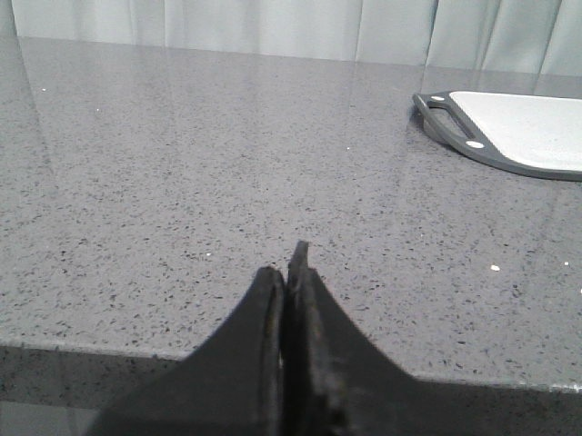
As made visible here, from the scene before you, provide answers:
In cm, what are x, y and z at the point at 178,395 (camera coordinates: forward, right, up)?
(6.1, -1.5, -2.7)

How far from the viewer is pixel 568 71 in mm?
733

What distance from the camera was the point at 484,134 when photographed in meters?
0.425

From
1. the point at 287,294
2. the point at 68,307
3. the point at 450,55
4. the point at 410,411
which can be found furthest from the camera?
the point at 450,55

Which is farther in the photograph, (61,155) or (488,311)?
(61,155)

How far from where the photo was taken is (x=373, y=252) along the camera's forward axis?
25.5 centimetres

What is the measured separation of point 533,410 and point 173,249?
0.186 metres

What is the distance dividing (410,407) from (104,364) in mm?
160

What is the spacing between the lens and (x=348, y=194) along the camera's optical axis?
1.040ft

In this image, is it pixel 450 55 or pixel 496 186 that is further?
pixel 450 55

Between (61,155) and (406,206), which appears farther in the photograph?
(61,155)

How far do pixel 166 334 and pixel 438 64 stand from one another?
676mm

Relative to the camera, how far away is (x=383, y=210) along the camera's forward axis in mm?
300

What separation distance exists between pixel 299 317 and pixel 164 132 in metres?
0.336

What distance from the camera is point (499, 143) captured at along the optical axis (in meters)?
0.405

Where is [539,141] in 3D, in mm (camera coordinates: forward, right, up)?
(419, 231, 53)

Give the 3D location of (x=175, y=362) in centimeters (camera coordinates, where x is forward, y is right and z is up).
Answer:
(18.1, -4.7, -6.7)

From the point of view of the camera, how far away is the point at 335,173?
0.348 meters

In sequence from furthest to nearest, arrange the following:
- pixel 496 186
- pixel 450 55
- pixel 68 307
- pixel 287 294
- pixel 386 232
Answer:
1. pixel 450 55
2. pixel 496 186
3. pixel 386 232
4. pixel 68 307
5. pixel 287 294

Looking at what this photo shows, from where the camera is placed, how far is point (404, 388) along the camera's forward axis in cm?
6.7

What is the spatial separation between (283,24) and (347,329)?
709 mm

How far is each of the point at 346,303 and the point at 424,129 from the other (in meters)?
0.286

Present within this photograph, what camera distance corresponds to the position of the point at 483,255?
0.259 m
